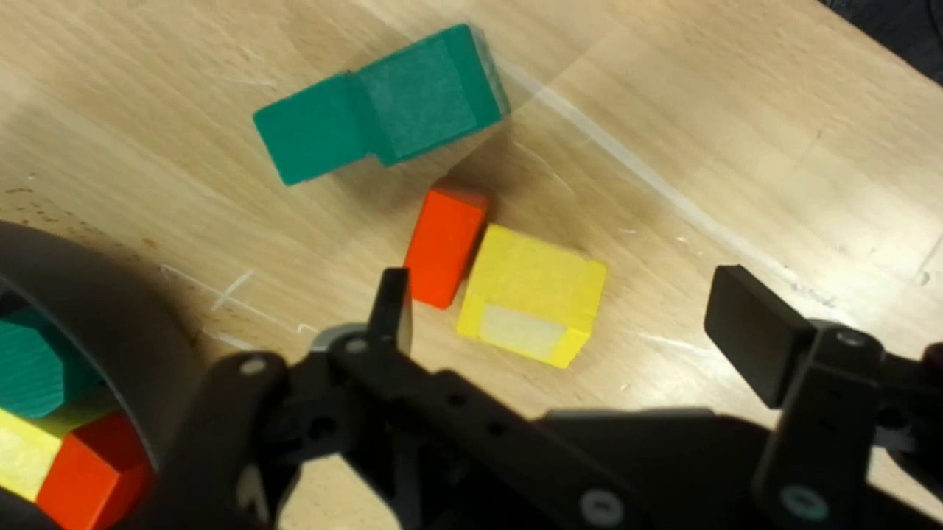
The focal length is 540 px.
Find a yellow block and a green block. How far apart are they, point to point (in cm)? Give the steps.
Yellow block: pixel (535, 282), depth ≈ 16.5 cm
Green block: pixel (423, 98), depth ≈ 14.6 cm
Gap in the image plane ≈ 6.0 cm
Depth gap = 16.5 - 14.6 = 1.9 cm
Total distance = √(gap in the image plane² + depth gap²) = √(6.0² + 1.9²) = 6.3 cm
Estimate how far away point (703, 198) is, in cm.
18.5
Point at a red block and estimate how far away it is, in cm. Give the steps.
Pixel: (450, 223)
Opposite edges: (414, 232), (471, 252)
Apparent span = √((471 - 414)² + (252 - 232)²) = 60 px
Real span ≈ 1.9 cm
Distance = focal length × real span / apparent span = 540 × 1.9 / 60 = 17.1 cm
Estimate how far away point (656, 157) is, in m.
0.183
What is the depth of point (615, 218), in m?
0.191
